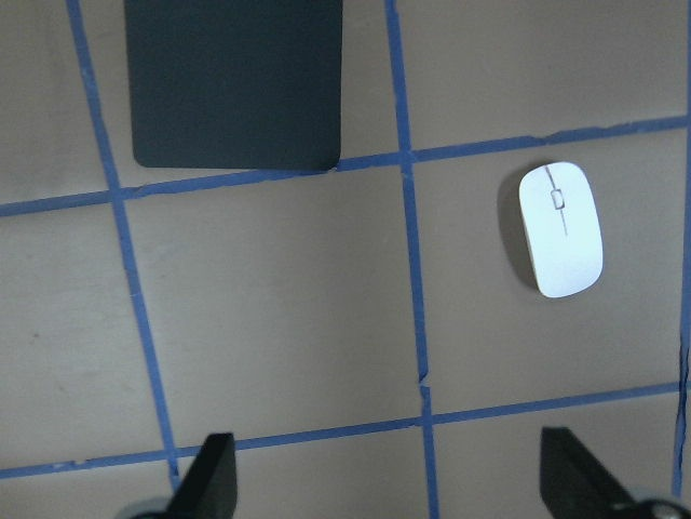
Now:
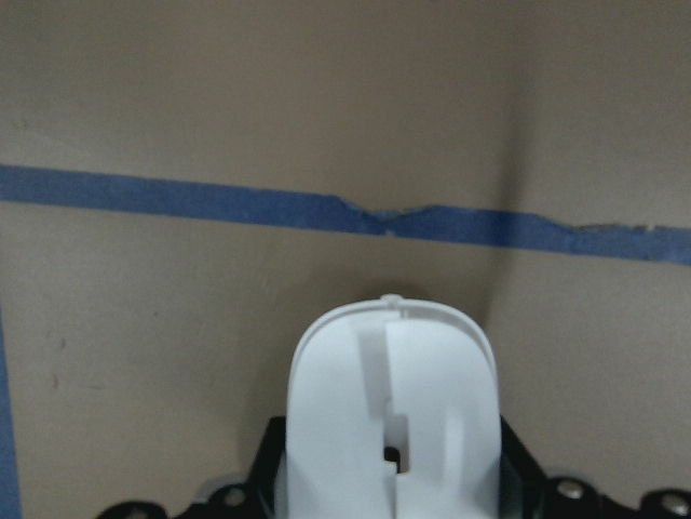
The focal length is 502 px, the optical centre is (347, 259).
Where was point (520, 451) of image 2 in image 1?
on the gripper
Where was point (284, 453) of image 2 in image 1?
on the gripper
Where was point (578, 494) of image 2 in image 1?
on the gripper
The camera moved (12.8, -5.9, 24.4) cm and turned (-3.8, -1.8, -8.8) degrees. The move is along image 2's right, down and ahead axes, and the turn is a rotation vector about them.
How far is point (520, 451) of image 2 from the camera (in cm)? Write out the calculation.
In image 1: it moves with the camera, so can't triangulate
Depth ≈ 12.9 cm
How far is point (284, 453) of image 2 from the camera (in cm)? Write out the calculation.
In image 1: it moves with the camera, so can't triangulate
Depth ≈ 13.6 cm
